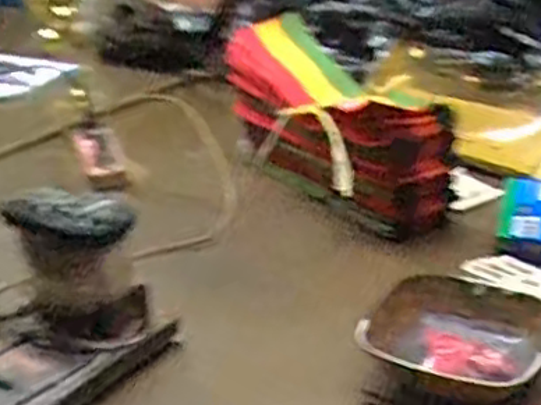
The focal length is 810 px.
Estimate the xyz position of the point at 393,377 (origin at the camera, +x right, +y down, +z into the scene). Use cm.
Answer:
(8.8, 12.5, 56.9)

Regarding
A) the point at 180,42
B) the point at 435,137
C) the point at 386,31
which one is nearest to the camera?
the point at 435,137

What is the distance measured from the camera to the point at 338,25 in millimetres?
1252

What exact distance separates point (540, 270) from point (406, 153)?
0.164 m

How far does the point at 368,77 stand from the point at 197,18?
11.84 inches

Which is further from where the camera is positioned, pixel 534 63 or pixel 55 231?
pixel 534 63

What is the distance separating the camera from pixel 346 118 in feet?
2.571

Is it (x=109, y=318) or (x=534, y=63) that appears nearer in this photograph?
(x=109, y=318)

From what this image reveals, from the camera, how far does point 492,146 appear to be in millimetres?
922

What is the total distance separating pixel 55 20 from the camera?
159.2 cm

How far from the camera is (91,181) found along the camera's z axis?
0.976 m

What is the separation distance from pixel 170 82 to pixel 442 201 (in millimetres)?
639

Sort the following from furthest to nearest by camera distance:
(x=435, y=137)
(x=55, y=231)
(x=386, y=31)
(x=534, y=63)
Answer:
1. (x=386, y=31)
2. (x=534, y=63)
3. (x=435, y=137)
4. (x=55, y=231)

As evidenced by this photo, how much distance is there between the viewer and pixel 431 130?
75.5cm

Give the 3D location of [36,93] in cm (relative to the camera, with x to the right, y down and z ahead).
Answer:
(-38.7, -18.0, 138.8)

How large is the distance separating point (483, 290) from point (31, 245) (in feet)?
1.138

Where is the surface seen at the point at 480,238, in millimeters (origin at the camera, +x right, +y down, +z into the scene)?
(219, 38, 835)

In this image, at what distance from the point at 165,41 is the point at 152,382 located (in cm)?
99.3

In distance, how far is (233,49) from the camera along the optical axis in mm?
935

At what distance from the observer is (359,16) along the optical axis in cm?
120.5

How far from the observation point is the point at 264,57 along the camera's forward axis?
0.916m

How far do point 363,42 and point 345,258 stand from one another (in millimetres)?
516

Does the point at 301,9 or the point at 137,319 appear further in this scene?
the point at 301,9
